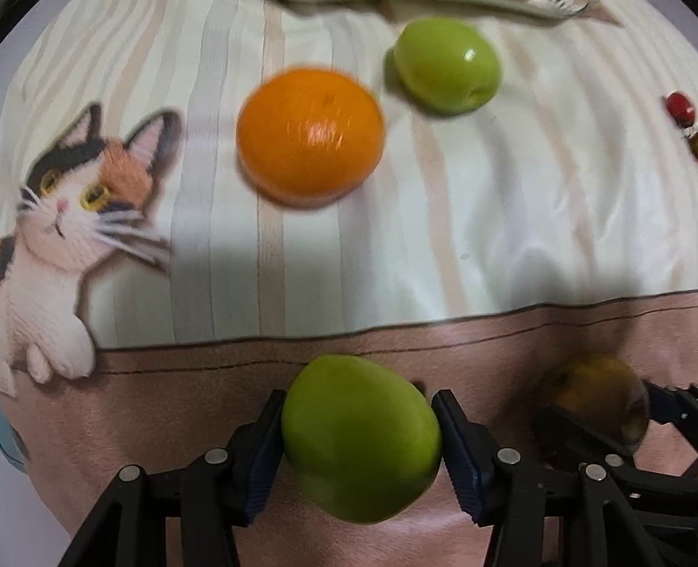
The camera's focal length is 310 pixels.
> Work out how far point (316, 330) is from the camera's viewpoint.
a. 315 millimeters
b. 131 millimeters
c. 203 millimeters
b
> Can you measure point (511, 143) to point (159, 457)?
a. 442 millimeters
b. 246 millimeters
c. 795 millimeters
b
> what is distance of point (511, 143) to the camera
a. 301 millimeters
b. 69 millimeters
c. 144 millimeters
c
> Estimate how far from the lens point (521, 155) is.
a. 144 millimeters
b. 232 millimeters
a
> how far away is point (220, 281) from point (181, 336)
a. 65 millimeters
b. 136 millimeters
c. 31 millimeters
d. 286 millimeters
c
